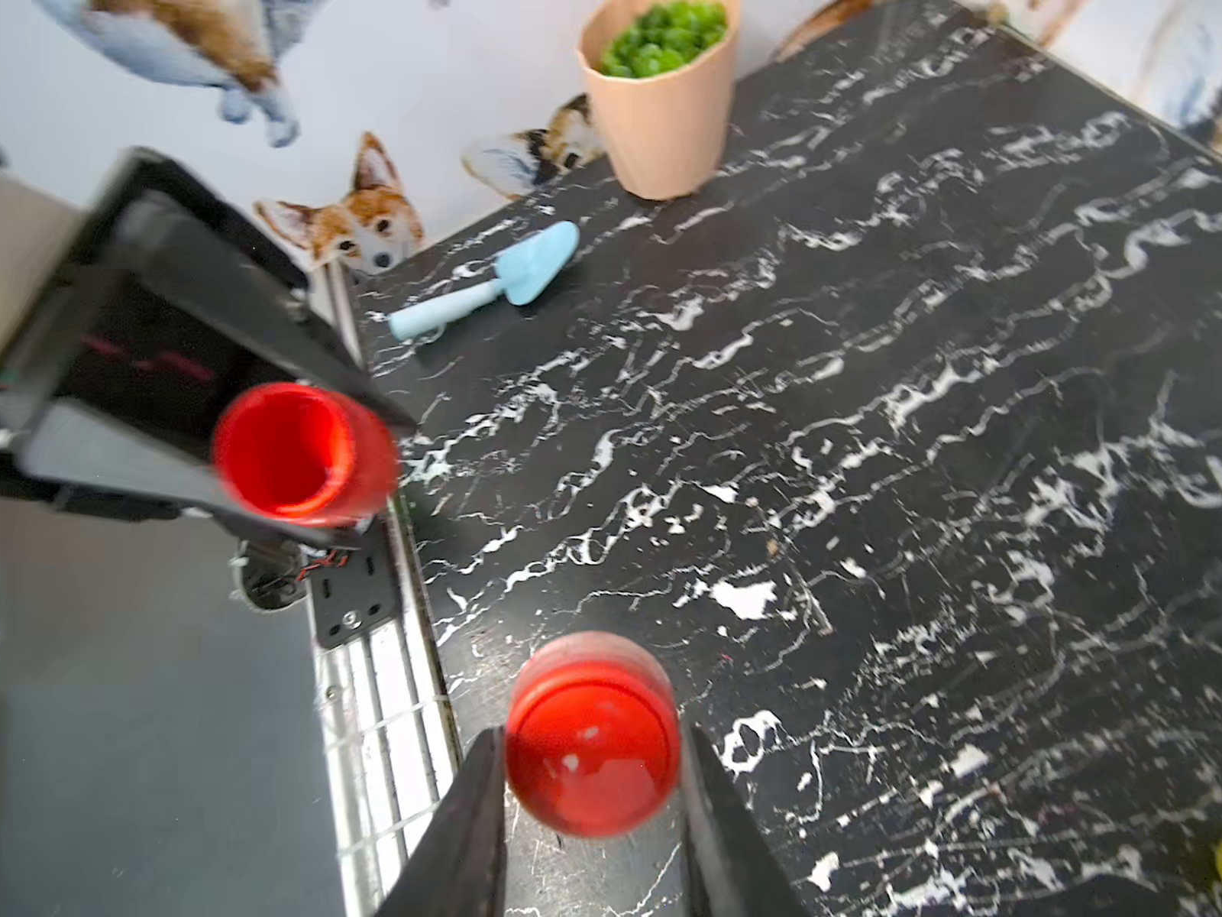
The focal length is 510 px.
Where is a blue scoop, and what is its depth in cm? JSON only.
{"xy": [534, 259], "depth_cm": 50.0}
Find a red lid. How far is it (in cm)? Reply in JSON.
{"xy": [595, 717], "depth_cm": 8.8}
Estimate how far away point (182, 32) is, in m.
0.409
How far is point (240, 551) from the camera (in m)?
0.449
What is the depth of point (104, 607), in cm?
47.2
